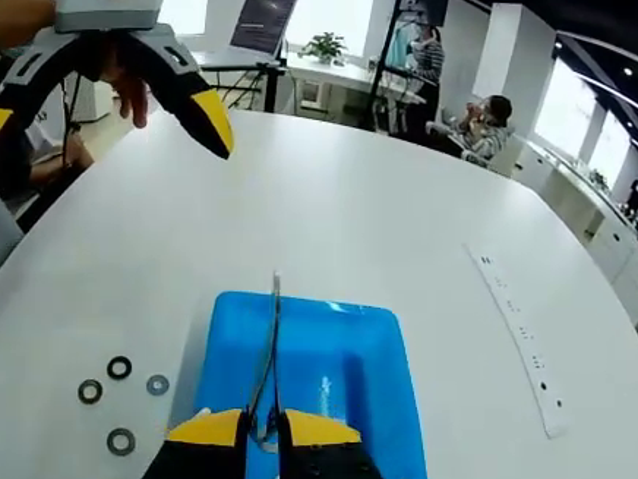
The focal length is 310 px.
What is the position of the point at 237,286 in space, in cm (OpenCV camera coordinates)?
(-7.0, 4.0, 26.0)

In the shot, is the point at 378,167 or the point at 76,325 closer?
the point at 76,325

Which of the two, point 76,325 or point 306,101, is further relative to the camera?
point 306,101

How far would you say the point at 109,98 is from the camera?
2.618m

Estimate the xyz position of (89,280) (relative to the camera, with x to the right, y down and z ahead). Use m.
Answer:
(-0.202, 0.032, 0.219)

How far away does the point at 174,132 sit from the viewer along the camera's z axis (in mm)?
521

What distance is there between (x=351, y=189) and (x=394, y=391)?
0.335 metres

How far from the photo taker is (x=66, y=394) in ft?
0.450

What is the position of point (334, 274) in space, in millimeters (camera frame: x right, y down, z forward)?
(15, 34, 303)

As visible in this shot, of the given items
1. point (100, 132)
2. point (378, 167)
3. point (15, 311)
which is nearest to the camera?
point (15, 311)

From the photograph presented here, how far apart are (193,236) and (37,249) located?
0.591 feet

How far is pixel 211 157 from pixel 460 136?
79.41 inches

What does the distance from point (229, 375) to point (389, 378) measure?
10.9 cm

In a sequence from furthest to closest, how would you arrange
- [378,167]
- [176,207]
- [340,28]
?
1. [340,28]
2. [378,167]
3. [176,207]

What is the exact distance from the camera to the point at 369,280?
1.017 ft

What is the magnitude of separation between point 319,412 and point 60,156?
0.920 metres

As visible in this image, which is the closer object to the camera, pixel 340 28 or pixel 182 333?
pixel 182 333

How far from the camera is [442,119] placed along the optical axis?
2.957 meters

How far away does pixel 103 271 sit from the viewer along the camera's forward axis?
0.759ft

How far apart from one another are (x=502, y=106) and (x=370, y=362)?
2.119 m

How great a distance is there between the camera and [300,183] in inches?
17.26

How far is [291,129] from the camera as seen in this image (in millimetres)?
638

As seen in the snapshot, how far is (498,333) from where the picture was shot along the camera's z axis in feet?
0.970
